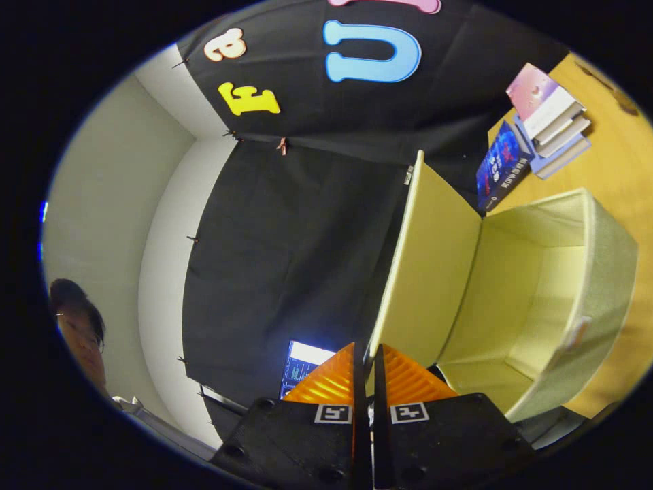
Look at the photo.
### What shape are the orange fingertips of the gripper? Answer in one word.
Triangular

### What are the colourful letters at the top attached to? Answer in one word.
Cloth

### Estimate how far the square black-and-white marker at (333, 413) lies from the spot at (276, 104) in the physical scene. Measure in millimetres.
The square black-and-white marker at (333, 413) lies at a distance from the spot at (276, 104) of about 1269 mm.

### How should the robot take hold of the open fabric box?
Gently pinch its rim

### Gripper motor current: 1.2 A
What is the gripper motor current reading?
1.2 A

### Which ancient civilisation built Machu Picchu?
The Inca

